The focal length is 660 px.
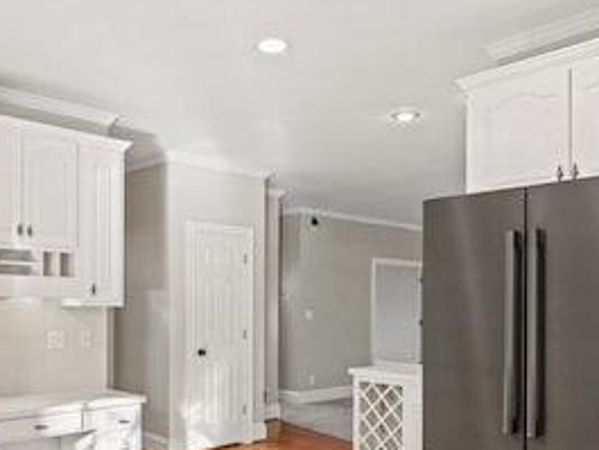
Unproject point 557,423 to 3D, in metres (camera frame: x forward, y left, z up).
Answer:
(2.45, -0.97, -0.76)

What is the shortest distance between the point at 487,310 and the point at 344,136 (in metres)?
2.98

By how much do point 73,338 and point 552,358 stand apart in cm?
315

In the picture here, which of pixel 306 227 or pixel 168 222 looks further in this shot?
pixel 306 227

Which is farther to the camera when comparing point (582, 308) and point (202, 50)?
point (202, 50)

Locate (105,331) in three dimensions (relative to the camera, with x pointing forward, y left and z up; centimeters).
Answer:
(455, 139, -76)

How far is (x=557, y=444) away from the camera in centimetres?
244

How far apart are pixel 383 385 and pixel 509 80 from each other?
2213 millimetres

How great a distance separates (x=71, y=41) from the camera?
348cm

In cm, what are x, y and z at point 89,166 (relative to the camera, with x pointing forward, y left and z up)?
(426, 136, 36)

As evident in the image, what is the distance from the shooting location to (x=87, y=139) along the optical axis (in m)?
4.24

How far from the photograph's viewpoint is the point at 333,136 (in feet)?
17.9

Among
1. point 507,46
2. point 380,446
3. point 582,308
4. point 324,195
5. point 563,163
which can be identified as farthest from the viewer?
point 324,195

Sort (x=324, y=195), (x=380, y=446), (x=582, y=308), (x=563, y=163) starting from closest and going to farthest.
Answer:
1. (x=582, y=308)
2. (x=563, y=163)
3. (x=380, y=446)
4. (x=324, y=195)

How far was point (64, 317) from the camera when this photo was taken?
434cm

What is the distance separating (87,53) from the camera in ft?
11.9

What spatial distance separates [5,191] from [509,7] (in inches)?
112

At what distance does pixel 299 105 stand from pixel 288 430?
3.85 meters

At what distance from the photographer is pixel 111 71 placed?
3895 mm

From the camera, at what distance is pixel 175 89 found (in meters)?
4.23

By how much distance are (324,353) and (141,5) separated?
6.66 meters

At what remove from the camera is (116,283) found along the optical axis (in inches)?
170

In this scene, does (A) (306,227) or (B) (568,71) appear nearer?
(B) (568,71)
